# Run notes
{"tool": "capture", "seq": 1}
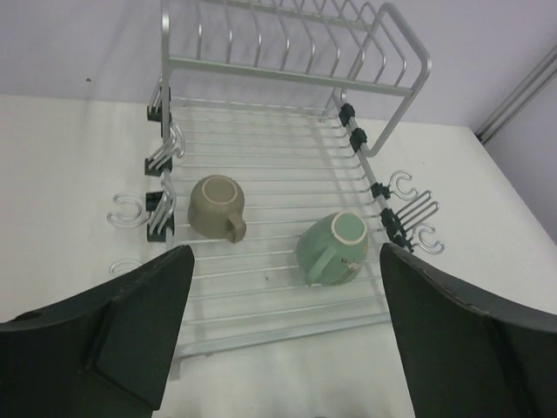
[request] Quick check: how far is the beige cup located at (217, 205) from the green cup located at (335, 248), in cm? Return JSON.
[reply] {"result_cm": 13.9}
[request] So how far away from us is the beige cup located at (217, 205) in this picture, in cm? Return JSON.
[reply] {"result_cm": 37.5}
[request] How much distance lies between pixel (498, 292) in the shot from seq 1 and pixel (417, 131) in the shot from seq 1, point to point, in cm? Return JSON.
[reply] {"result_cm": 37.4}
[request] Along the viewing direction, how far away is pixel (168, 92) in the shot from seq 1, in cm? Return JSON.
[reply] {"result_cm": 35.8}
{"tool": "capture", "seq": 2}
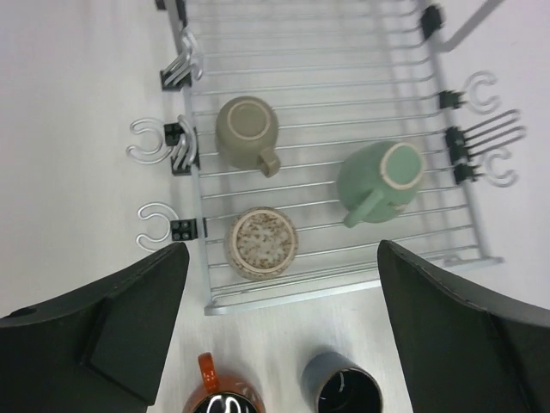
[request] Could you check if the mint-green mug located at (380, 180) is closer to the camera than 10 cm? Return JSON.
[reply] {"result": false}
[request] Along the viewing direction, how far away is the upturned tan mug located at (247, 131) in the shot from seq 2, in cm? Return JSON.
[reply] {"result_cm": 31.3}
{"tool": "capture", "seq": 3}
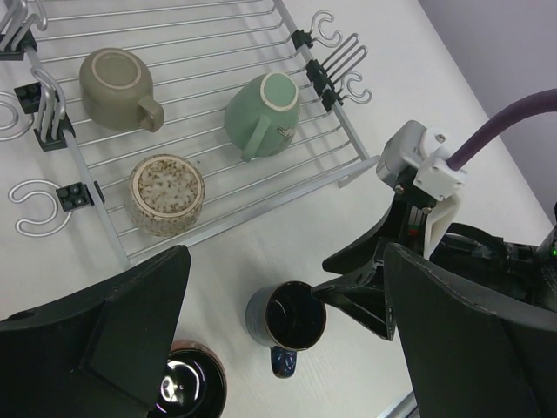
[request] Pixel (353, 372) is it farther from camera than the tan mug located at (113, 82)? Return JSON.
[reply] {"result": true}
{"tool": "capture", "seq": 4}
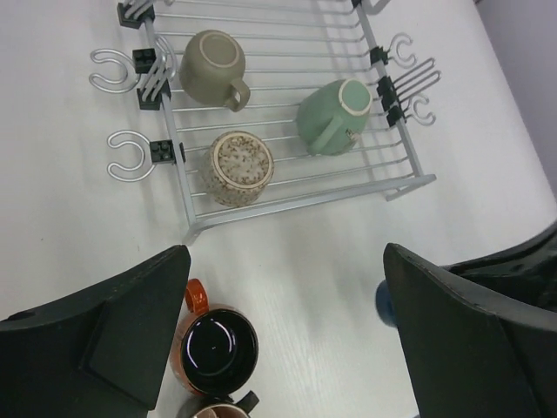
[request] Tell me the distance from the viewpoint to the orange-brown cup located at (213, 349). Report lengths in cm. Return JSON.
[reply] {"result_cm": 34.1}
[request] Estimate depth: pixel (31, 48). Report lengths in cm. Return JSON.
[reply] {"result_cm": 36.0}
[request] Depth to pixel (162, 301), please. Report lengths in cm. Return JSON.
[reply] {"result_cm": 12.0}
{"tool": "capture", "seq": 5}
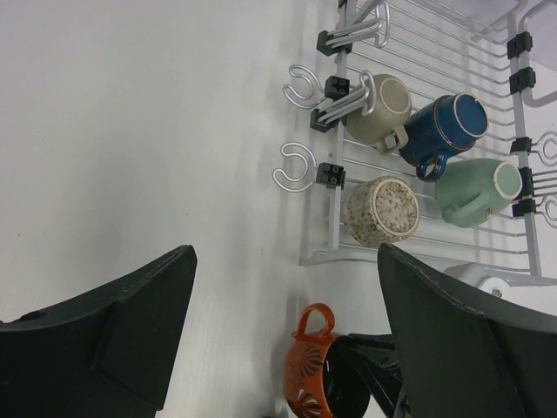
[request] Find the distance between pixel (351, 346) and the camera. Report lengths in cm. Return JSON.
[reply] {"result_cm": 30.2}
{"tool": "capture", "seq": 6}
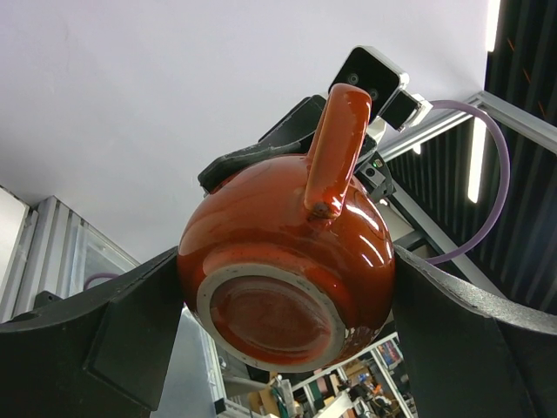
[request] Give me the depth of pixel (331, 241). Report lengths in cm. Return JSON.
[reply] {"result_cm": 10.1}
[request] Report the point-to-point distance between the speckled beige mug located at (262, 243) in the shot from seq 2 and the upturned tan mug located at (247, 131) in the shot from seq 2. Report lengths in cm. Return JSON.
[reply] {"result_cm": 10.6}
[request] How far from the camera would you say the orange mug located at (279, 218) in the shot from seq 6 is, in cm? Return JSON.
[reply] {"result_cm": 10.3}
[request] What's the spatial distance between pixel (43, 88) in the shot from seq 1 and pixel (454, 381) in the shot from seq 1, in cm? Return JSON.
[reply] {"result_cm": 62.7}
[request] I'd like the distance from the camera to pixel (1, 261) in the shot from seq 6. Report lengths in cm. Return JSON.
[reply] {"result_cm": 45.4}
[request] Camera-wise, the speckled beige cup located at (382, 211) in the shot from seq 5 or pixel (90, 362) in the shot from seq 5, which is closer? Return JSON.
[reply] {"result": "pixel (90, 362) in the shot from seq 5"}
